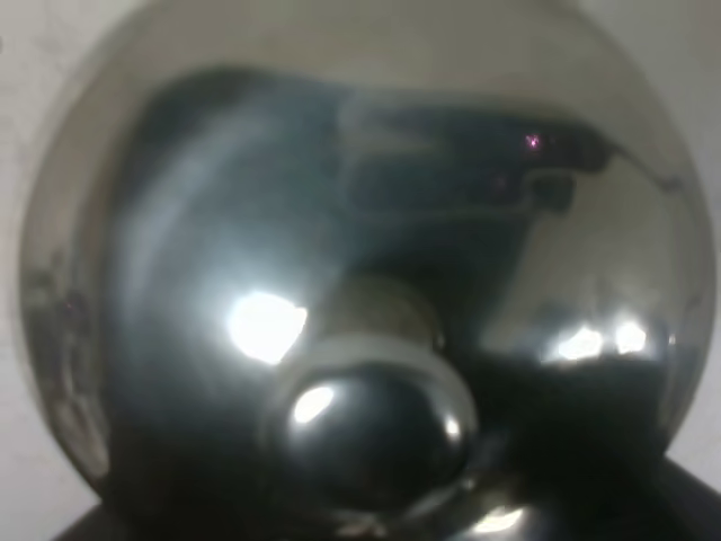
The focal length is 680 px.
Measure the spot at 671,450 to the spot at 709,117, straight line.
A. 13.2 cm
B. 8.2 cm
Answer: B
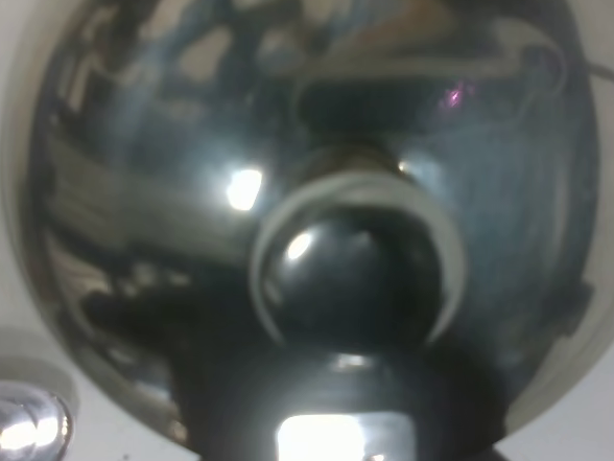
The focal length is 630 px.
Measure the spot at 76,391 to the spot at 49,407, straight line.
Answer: 1.1 cm
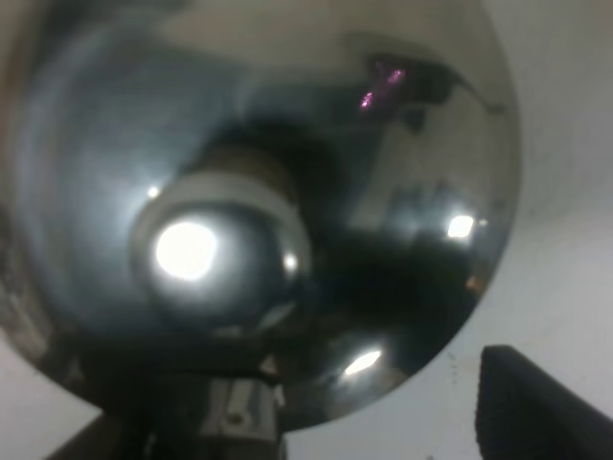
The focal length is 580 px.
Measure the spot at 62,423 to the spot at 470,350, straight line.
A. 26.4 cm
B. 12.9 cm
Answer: B
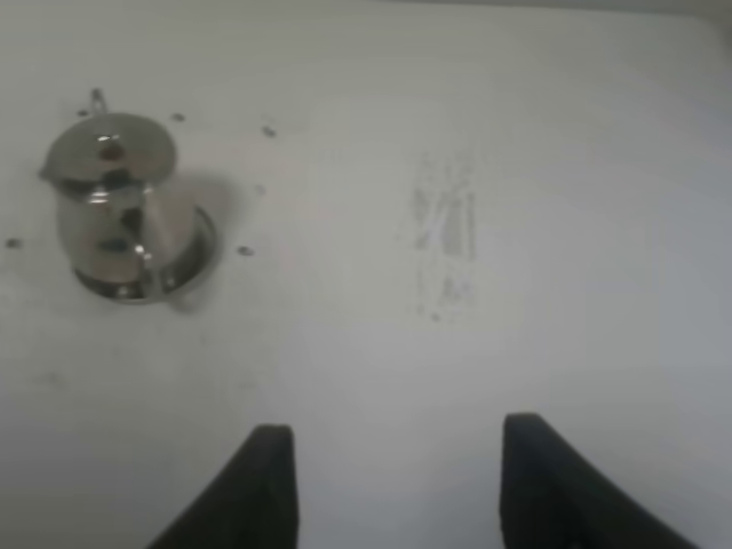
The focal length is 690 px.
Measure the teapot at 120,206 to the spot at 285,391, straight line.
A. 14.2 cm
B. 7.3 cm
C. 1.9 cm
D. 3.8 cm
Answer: A
